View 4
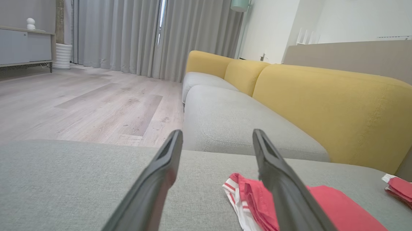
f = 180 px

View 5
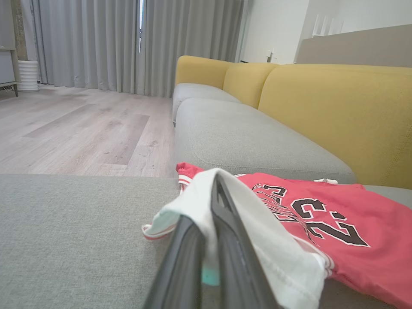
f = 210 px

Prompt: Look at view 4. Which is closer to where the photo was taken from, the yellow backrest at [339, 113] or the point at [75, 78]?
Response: The yellow backrest at [339, 113]

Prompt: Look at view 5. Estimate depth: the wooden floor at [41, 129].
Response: 1496 mm

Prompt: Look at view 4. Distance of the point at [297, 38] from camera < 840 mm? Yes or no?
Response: No

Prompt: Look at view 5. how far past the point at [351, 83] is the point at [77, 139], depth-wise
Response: 632 mm

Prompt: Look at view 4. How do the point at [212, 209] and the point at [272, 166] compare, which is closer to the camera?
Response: The point at [272, 166]

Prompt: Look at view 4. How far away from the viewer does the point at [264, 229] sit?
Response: 214 mm

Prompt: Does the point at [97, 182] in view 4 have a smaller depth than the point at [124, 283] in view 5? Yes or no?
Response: No

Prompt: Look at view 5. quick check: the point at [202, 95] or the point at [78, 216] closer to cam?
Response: The point at [78, 216]

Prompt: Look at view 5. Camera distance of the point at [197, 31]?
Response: 3229 mm

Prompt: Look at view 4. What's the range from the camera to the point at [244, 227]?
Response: 222 mm

